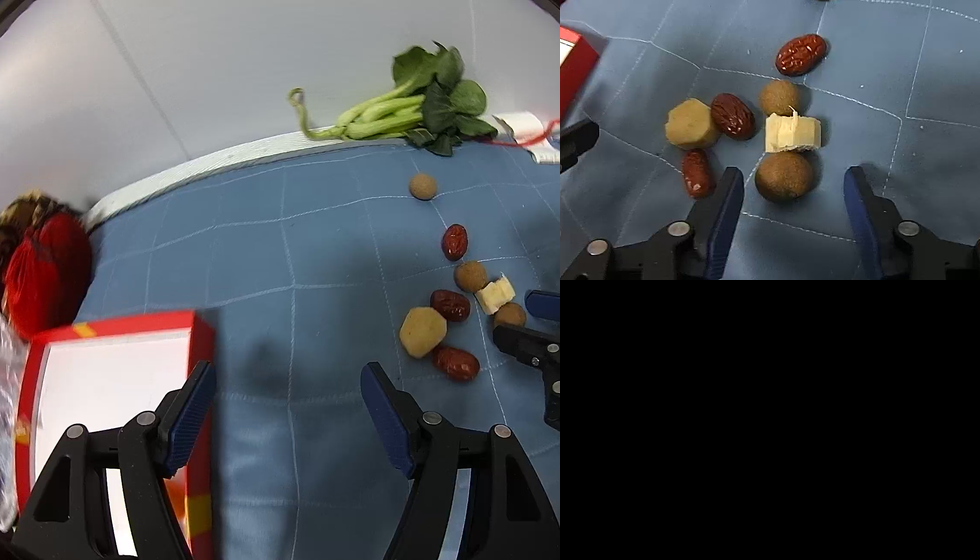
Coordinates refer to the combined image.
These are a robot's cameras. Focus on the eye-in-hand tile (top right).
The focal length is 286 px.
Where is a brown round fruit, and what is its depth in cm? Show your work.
Pixel: (784, 176)
Opposite edges: (754, 180), (815, 174)
Size in pixels = √((815 - 754)² + (180 - 174)²) = 61 px
True size ≈ 2.9 cm
Distance from the camera = focal length · true size / size in pixels = 286 · 2.9 / 61 = 13.6 cm
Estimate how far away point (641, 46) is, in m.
0.205
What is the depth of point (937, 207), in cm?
11.1
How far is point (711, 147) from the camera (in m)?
0.156
